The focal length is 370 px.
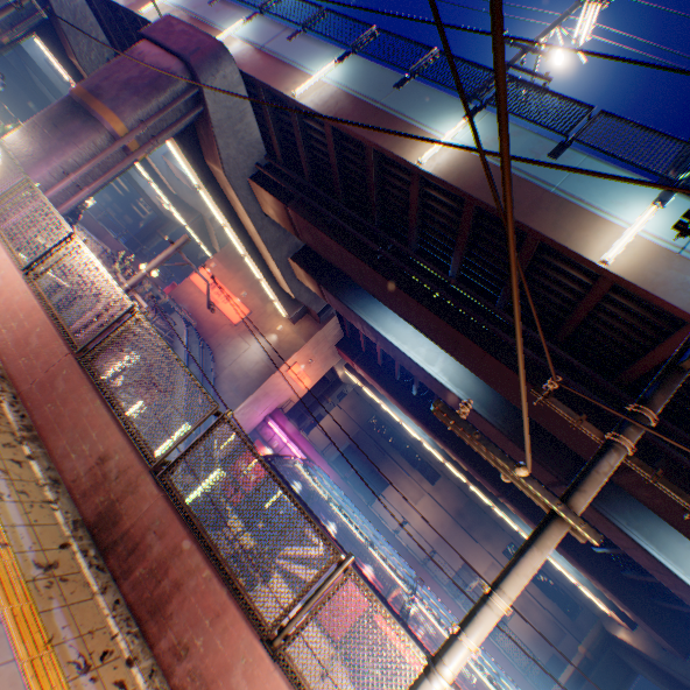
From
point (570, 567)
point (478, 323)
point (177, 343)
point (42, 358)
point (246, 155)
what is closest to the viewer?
point (42, 358)

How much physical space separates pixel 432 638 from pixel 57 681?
988 inches

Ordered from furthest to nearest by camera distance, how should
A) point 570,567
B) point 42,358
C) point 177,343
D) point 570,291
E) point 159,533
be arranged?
1. point 570,567
2. point 177,343
3. point 570,291
4. point 42,358
5. point 159,533

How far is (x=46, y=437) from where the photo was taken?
5.53 meters

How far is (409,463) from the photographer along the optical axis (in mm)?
46136

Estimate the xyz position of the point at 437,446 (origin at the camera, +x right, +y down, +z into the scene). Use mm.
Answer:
(7725, 8471, 30951)

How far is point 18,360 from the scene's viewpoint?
6220 millimetres

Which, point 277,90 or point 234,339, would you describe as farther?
point 234,339

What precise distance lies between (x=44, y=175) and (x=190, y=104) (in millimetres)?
5103

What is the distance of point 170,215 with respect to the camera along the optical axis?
52820mm

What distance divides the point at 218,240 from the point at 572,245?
3149 centimetres

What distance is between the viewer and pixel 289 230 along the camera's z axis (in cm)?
1660

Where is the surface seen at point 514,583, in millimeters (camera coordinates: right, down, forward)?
(1499, 2104, 3275)

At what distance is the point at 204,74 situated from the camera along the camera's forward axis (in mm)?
12122

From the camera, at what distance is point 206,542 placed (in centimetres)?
451

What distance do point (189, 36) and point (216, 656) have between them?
16708 millimetres

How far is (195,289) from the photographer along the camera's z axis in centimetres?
3071

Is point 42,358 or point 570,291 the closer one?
point 42,358

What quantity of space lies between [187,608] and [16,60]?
7822 centimetres

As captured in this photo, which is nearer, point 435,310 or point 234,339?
point 435,310

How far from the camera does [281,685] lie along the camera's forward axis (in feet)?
12.6

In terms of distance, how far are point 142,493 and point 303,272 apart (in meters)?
16.4

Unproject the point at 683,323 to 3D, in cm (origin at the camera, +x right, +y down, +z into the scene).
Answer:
(680, -44, 742)
